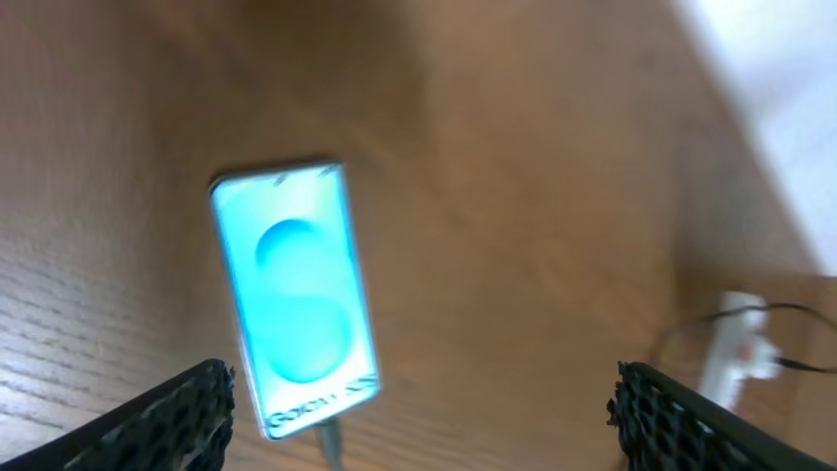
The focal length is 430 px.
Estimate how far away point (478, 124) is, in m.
0.30
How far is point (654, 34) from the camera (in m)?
0.43
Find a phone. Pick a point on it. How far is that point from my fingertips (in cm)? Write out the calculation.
Where the fingertips would meet: pixel (417, 386), depth: about 9.5 cm
Phone: pixel (283, 217), depth: about 22.5 cm
Ahead = object depth - fingertip depth = 22.5 - 9.5 = 13.0 cm
Right of the fingertips: about -7.3 cm
Down from the fingertips: about -4.3 cm
Distance = sqrt(ahead^2 + right^2 + down^2) = sqrt(13.0^2 + (-7.3)^2 + (-4.3)^2) = 15.5 cm
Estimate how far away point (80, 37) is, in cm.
17.8
